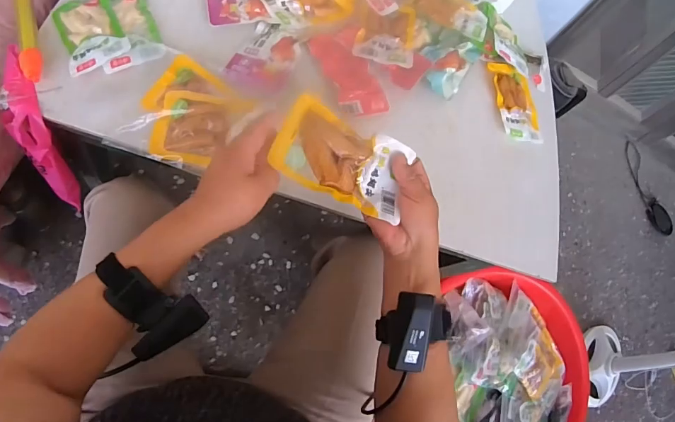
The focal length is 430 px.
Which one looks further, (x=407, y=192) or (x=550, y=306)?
(x=550, y=306)

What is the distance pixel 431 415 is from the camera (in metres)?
0.36

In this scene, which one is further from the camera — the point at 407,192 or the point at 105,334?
the point at 407,192

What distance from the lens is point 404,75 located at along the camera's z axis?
0.57m

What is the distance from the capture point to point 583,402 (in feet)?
3.01

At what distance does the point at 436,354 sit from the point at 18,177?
0.71 metres

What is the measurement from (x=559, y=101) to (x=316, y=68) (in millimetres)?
974

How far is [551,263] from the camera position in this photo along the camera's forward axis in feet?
1.95

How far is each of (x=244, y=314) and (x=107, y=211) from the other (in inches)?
19.63

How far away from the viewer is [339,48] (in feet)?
1.83

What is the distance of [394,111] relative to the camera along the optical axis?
1.825 feet

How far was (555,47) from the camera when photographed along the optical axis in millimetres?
1116

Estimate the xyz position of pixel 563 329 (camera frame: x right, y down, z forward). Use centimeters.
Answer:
(57.2, 29.3, 94.3)

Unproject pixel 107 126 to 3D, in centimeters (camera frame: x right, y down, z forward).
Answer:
(-25.8, -9.5, 43.3)

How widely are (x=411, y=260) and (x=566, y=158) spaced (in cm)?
118.4

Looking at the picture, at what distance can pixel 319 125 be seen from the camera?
1.324 feet

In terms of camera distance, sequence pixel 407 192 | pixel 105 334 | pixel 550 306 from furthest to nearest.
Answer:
pixel 550 306
pixel 407 192
pixel 105 334

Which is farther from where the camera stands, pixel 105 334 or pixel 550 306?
pixel 550 306

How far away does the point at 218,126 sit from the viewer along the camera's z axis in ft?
1.51

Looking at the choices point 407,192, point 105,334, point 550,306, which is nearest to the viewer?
point 105,334

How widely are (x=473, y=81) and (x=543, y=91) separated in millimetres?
178

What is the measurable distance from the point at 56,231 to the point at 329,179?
0.71 meters

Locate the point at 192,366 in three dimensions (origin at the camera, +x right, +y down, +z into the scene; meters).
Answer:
(-0.174, 0.197, 0.498)
